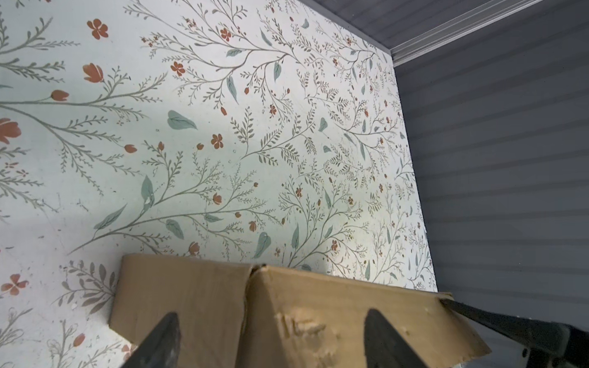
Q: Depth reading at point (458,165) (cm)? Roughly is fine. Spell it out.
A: seventy-seven centimetres
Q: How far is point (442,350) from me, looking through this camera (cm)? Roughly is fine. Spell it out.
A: twenty-two centimetres
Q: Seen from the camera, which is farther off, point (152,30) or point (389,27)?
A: point (389,27)
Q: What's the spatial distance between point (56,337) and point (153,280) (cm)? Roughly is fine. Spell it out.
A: eight centimetres
